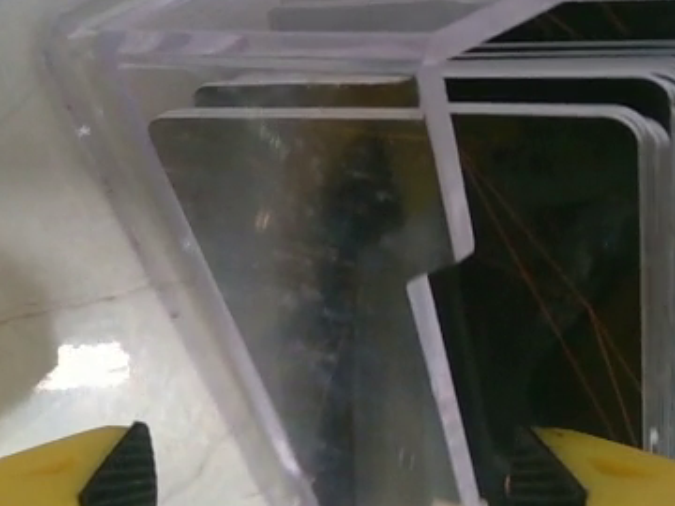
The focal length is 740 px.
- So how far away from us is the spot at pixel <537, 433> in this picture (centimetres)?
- 8.7 cm
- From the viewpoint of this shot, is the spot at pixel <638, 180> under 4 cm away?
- no
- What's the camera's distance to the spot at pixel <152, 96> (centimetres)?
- 9.1 cm
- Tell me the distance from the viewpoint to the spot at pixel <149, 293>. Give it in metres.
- 0.107 m
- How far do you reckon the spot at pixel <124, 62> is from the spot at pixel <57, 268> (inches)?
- 1.1 in
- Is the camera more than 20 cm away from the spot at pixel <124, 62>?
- no
